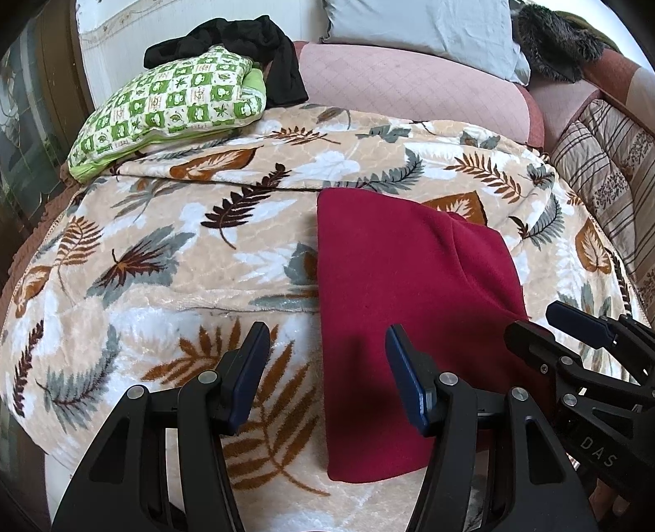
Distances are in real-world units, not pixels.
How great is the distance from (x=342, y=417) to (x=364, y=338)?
0.172 ft

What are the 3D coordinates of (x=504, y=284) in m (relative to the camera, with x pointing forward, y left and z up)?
(0.182, -0.151, -0.015)

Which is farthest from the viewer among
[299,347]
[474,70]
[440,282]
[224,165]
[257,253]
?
[474,70]

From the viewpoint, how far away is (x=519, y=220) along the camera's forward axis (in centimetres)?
31.7

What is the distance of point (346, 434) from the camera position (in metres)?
0.131

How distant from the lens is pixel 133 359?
0.599 ft

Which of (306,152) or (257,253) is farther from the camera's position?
(306,152)

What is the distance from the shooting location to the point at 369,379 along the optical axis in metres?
0.143

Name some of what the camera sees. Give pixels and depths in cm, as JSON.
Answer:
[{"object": "leaf-patterned blanket", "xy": [163, 263], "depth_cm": 25.9}, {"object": "dark red garment", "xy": [405, 313], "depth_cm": 17.1}]

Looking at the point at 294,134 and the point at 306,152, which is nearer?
the point at 306,152

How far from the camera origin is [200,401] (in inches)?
2.38

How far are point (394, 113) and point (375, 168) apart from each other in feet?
0.763

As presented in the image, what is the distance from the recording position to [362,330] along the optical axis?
16.3cm

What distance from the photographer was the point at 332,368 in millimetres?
154

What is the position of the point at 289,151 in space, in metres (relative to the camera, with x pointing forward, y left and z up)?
(0.404, 0.065, 0.195)

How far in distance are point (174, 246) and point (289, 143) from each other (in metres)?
0.263

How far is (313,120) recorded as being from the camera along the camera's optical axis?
0.502 m

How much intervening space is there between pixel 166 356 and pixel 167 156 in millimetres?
431
